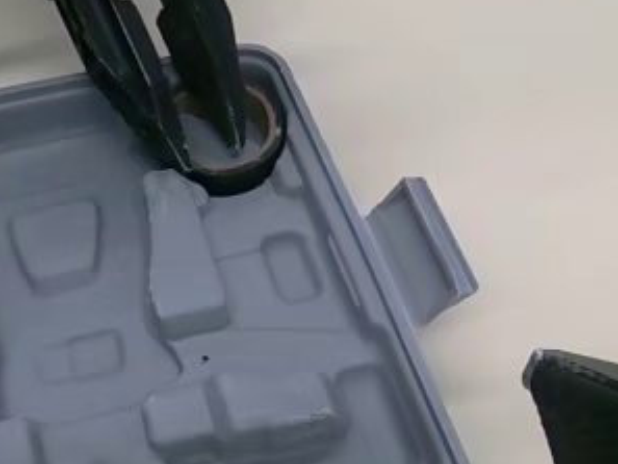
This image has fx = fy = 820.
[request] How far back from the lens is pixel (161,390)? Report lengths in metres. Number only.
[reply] 0.210
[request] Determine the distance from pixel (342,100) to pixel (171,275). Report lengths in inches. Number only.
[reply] 3.9
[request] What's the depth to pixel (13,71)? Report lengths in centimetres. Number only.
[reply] 28.7
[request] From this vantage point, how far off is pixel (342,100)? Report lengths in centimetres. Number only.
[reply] 28.9
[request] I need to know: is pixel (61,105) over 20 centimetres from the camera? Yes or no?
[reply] yes
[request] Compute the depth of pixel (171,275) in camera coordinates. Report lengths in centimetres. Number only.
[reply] 22.6
